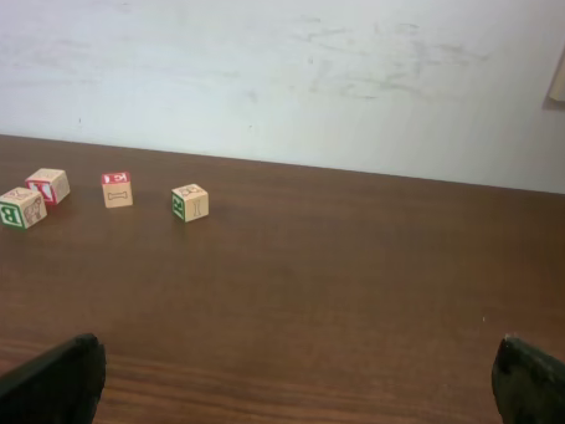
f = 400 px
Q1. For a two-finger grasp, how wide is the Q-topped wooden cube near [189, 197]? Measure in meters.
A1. 0.039 meters.

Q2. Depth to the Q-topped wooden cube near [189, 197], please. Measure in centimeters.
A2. 44.7 centimeters.

